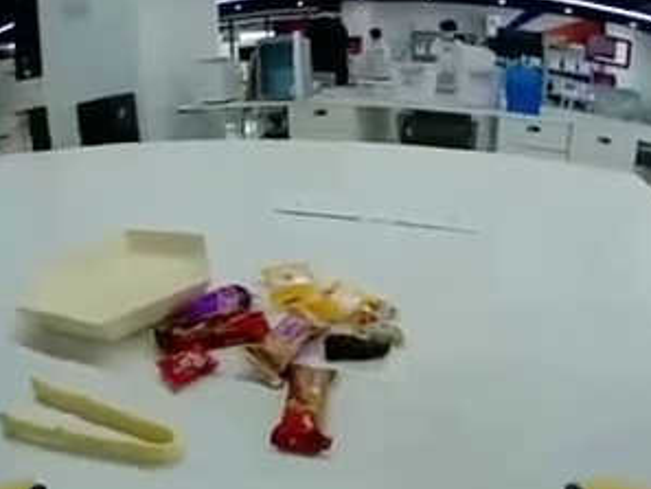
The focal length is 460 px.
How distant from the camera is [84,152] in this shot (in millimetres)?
1382

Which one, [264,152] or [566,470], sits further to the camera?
[264,152]

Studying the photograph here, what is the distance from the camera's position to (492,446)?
0.830 feet

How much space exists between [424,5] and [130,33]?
4.56 metres

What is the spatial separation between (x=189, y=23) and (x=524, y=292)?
3438mm

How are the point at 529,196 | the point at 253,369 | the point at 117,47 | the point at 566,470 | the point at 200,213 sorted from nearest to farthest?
1. the point at 566,470
2. the point at 253,369
3. the point at 200,213
4. the point at 529,196
5. the point at 117,47

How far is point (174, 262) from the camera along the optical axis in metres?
0.50

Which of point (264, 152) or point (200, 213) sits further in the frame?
point (264, 152)

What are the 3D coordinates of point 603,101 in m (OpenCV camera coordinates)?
(2.410, -1.287, 3.351)

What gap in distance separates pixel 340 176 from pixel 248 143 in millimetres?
469

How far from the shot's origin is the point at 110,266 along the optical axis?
1.622ft

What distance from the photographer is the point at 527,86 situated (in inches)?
88.48

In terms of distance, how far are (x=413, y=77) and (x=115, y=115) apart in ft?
6.13

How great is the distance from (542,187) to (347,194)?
39.2 centimetres

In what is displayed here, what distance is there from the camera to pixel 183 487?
0.23 meters

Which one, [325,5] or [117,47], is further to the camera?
[325,5]

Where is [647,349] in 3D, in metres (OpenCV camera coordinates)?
(0.291, 0.086, 0.332)

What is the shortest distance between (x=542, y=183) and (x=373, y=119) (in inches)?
79.34

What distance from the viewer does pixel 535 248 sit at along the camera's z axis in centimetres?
53.9

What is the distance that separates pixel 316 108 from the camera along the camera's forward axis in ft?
8.28

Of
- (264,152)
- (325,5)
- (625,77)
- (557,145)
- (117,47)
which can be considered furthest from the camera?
(325,5)

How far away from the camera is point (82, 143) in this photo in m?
2.72

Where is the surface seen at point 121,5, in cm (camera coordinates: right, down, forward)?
(-135.6, -167.1, 263.2)
